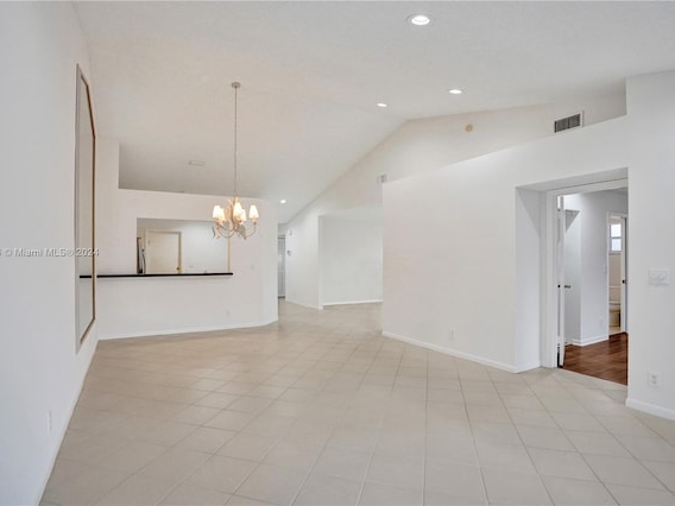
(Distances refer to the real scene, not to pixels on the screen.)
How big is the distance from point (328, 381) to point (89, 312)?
3.03 metres

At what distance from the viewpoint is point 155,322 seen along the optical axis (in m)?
6.31

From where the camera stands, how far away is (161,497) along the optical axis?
2054 millimetres

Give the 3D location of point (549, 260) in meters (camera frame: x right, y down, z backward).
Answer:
(2.53, 0.09, -4.71)

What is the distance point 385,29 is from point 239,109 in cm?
318

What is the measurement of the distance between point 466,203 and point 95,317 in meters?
5.44

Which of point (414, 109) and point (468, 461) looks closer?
point (468, 461)

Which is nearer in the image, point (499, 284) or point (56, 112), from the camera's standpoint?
point (56, 112)

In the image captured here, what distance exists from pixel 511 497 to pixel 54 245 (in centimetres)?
311

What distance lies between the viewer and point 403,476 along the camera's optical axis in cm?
230

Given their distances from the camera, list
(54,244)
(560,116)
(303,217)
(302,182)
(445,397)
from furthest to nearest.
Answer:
1. (303,217)
2. (302,182)
3. (560,116)
4. (445,397)
5. (54,244)

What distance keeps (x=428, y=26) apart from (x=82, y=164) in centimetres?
349

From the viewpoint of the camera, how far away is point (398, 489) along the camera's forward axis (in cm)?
217

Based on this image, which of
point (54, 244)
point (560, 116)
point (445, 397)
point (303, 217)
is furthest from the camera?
point (303, 217)

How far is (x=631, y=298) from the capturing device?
136 inches

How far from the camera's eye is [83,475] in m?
2.24

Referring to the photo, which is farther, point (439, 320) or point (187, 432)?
point (439, 320)

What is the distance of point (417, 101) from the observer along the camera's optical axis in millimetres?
5058

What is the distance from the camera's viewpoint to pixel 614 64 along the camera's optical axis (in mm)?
3277

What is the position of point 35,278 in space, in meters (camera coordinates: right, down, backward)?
(-1.58, 0.13, -1.98)

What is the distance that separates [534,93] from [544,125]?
533 millimetres

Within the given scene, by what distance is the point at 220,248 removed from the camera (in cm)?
720

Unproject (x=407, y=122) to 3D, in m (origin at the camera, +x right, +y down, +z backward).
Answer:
(1.15, -2.16, -6.47)
